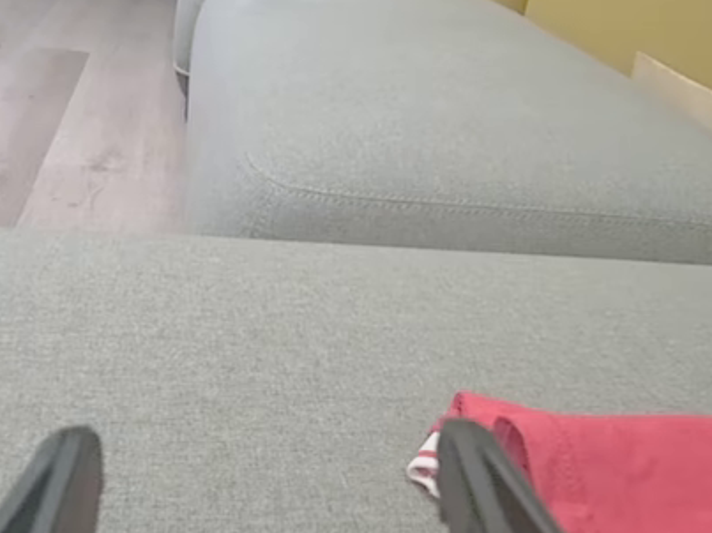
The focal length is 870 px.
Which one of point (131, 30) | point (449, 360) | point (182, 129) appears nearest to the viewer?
point (449, 360)

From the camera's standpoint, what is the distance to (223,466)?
0.284 metres

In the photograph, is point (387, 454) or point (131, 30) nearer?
point (387, 454)

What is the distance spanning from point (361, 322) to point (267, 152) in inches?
14.64

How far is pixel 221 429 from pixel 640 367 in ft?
0.630

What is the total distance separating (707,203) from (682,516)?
560mm

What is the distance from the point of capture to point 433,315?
16.24 inches

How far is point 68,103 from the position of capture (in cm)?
190.9

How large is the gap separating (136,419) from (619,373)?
8.18 inches

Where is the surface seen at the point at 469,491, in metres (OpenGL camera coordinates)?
(0.012, -0.024, -0.091)

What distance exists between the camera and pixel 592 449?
26.3 cm

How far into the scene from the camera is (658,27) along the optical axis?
1246 millimetres

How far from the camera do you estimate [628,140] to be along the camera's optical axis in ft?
2.758

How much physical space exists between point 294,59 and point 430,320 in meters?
0.623

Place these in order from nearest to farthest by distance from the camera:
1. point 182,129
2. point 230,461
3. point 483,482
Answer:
1. point 483,482
2. point 230,461
3. point 182,129

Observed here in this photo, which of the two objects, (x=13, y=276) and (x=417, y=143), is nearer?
(x=13, y=276)

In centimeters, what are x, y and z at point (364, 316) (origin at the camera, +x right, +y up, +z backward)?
(0.3, -2.3, -39.8)

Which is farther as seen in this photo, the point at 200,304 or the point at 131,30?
the point at 131,30

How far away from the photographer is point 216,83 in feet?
3.326

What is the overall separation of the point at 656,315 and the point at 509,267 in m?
0.086

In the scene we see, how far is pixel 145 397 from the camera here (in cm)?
31.3

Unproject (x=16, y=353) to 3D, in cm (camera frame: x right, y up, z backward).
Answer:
(-13.4, -3.4, -32.9)

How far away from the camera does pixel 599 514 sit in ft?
0.820
